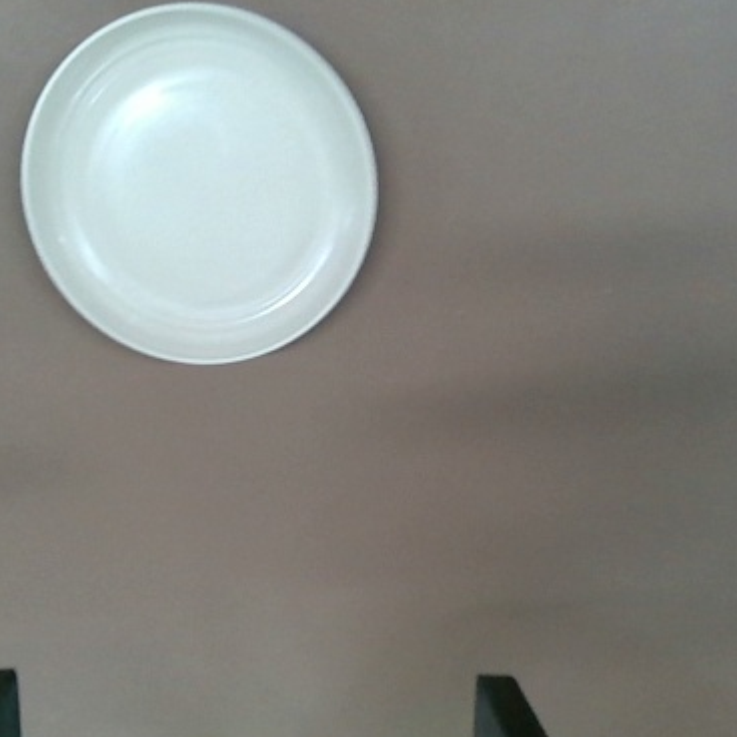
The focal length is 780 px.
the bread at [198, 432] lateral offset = Not found.
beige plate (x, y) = [199, 185]
